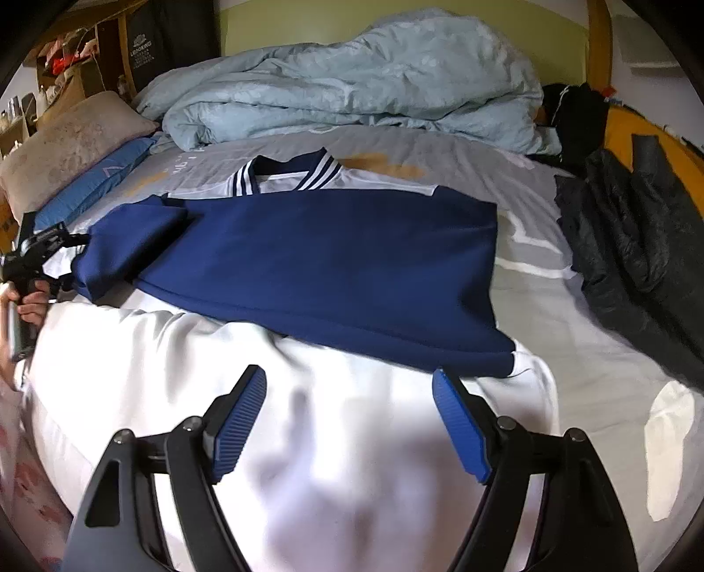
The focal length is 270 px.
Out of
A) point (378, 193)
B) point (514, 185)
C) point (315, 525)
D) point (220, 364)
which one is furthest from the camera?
point (514, 185)

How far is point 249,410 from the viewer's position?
3.54 inches

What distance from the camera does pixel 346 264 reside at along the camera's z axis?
0.224m

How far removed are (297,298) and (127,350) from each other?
0.481 ft

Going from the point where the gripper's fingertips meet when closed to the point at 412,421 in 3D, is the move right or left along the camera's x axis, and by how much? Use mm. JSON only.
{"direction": "right", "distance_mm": 29}

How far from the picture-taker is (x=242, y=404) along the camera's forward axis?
8.5cm

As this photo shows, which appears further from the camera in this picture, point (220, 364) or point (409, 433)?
point (220, 364)

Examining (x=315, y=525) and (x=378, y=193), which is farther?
(x=378, y=193)

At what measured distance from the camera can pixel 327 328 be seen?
0.495 feet

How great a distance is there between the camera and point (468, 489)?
95mm

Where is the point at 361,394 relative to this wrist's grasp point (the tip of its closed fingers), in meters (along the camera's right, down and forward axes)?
(0.005, 0.012, 0.002)

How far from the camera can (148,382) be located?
149 millimetres

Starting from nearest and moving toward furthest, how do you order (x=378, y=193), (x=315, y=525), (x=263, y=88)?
1. (x=315, y=525)
2. (x=378, y=193)
3. (x=263, y=88)

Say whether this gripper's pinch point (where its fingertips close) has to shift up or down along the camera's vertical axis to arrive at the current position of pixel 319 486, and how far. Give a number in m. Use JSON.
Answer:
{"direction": "down", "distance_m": 0.052}

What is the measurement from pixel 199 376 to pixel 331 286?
11.7 centimetres

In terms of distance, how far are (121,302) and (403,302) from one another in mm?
296

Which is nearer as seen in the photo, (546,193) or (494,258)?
(494,258)

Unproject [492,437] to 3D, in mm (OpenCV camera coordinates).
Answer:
(42, 41, 64)

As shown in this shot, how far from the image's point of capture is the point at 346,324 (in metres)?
0.150

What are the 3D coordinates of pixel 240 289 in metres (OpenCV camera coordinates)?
(-0.091, -0.008, 0.213)

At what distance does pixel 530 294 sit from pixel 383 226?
150 mm

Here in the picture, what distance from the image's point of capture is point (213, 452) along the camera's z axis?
61mm

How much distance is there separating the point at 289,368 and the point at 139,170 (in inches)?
35.69

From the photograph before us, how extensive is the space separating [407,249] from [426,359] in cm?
11.9

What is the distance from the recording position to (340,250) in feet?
0.780

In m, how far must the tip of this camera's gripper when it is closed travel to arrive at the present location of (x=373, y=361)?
0.017

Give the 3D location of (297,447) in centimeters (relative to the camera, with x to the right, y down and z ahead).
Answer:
(-2.7, 7.7, 12.3)
